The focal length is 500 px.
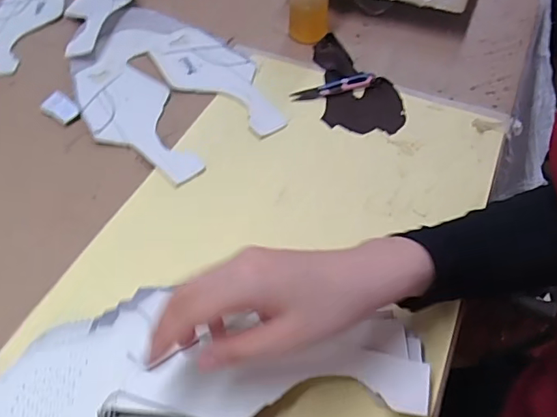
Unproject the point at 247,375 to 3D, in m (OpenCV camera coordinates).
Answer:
(-0.021, 0.114, 0.341)

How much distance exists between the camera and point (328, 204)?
1.560 ft

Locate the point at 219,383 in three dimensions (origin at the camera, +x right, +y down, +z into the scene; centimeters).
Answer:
(-3.9, 11.8, 33.8)

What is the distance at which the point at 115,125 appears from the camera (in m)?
0.54

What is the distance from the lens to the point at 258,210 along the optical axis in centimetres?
47.2

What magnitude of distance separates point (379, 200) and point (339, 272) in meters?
0.19

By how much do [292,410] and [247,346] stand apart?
0.09 metres

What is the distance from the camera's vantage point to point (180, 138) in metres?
0.53

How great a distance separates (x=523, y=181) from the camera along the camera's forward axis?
79.8 centimetres

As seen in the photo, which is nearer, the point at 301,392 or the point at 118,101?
the point at 301,392

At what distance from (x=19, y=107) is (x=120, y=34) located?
0.520ft

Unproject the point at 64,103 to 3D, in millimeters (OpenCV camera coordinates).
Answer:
(-233, -115, 548)

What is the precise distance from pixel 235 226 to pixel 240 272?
16.2 cm

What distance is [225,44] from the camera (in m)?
0.62

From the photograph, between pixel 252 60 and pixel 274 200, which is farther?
pixel 252 60

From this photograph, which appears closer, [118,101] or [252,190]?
[252,190]

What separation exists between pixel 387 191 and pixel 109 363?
0.29 metres

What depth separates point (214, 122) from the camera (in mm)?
536

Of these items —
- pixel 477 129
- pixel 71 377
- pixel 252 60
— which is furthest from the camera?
pixel 252 60

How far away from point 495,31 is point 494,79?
10.3cm

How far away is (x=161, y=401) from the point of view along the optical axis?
33.7 cm

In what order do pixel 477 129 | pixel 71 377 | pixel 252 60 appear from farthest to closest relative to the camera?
pixel 252 60 → pixel 477 129 → pixel 71 377

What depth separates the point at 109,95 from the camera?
1.868 ft
